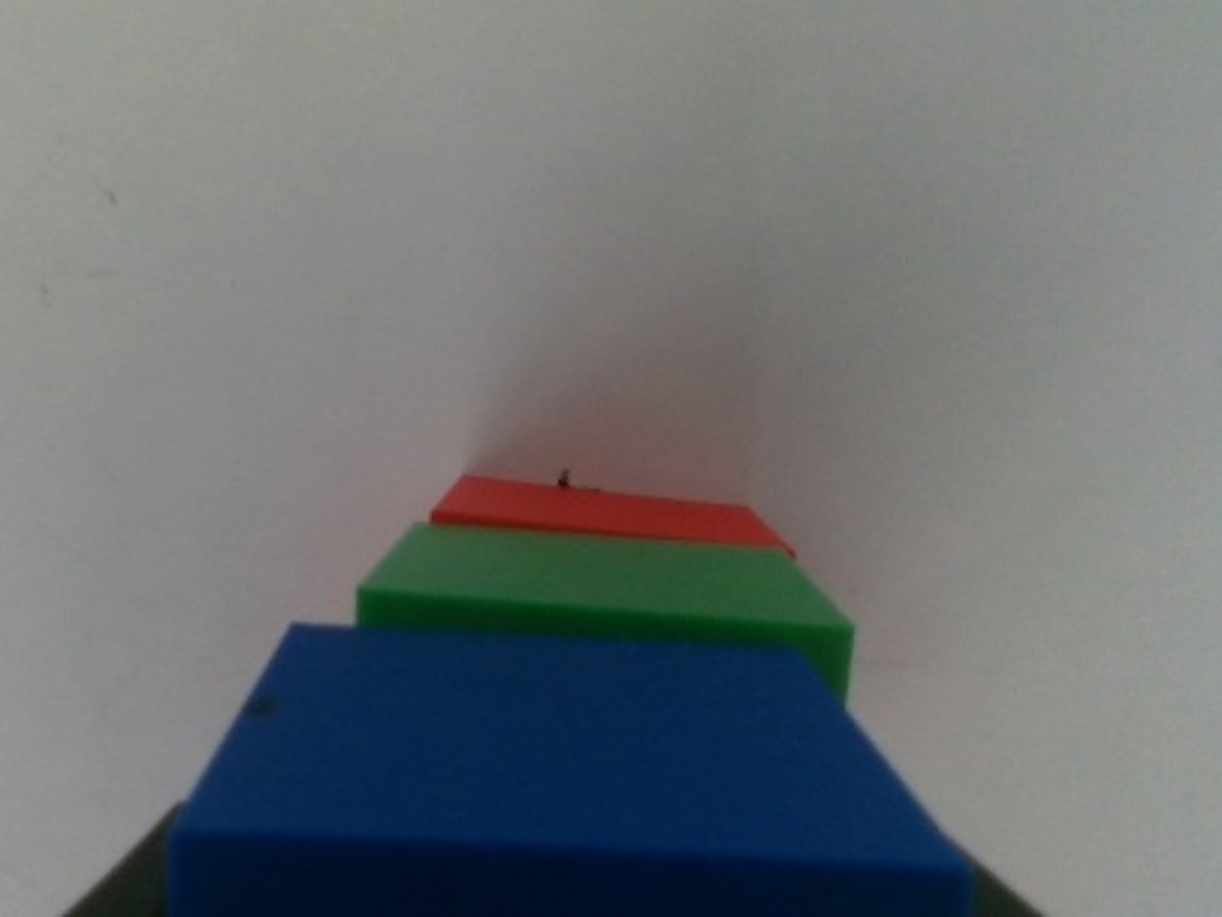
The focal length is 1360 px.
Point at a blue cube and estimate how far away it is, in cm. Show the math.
Position in the image: (562, 858)
Edge pixels: (170, 856), (961, 856)
Size in the image = 961 − 170 = 791 px
Physical size ≈ 5.6 cm
Distance from the camera = focal length × physical size / size in the image = 1360 × 5.6 / 791 = 9.6 cm
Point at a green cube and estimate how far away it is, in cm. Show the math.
Position in the image: (469, 577)
Edge pixels: (383, 559), (852, 630)
Size in the image = √((852 − 383)² + (630 − 559)²) = 474 px
Physical size ≈ 5.7 cm
Distance from the camera = focal length × physical size / size in the image = 1360 × 5.7 / 474 = 16.4 cm
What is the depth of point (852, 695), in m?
0.233
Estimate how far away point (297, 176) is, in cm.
23.0
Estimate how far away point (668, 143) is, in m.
0.224
